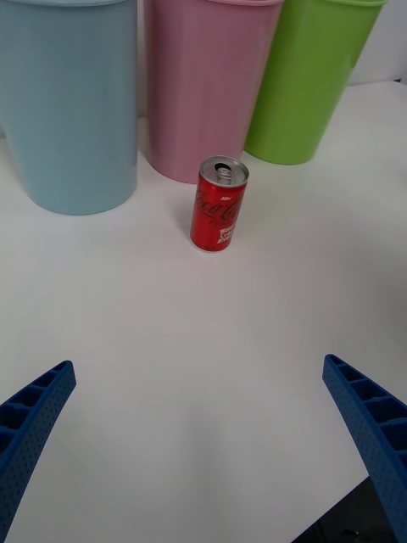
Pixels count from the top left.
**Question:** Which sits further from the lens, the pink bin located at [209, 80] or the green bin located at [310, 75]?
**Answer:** green bin

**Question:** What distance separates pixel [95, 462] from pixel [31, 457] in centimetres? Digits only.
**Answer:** 16.5

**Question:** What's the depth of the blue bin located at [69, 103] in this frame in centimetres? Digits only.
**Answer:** 30.7

